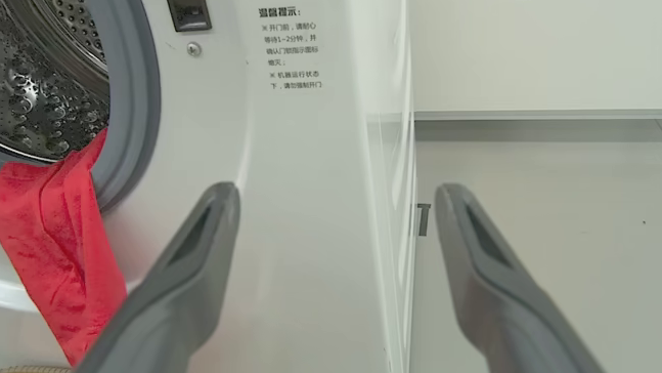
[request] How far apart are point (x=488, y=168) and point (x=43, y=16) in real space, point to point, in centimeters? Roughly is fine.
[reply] 63
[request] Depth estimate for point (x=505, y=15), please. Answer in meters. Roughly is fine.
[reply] 0.73
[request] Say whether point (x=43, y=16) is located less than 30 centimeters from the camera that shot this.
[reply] no
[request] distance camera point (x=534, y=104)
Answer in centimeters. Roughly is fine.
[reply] 79
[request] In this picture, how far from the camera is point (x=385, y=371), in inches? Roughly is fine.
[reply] 14
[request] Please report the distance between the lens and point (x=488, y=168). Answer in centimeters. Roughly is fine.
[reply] 79
